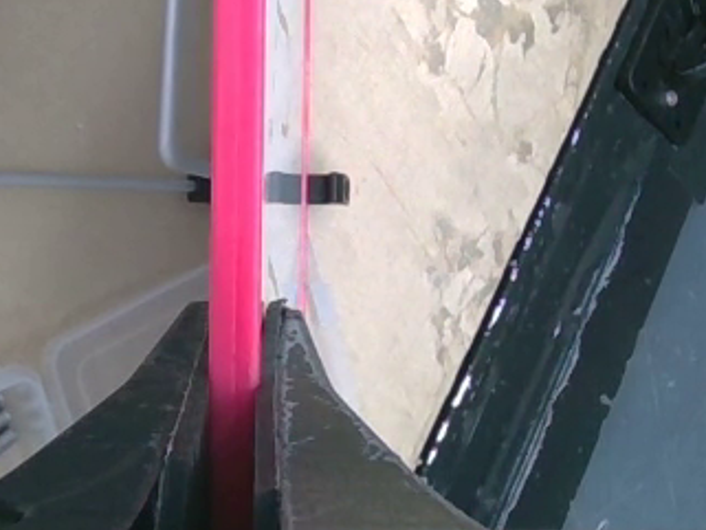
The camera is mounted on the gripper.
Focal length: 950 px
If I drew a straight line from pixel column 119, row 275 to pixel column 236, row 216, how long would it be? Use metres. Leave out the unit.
0.280
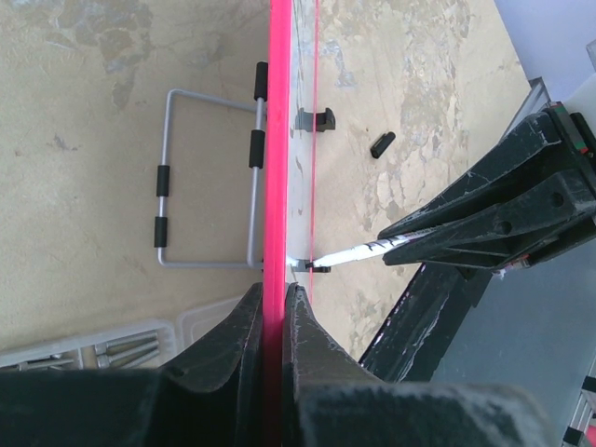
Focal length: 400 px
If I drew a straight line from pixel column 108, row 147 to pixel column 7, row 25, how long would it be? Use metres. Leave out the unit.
0.104
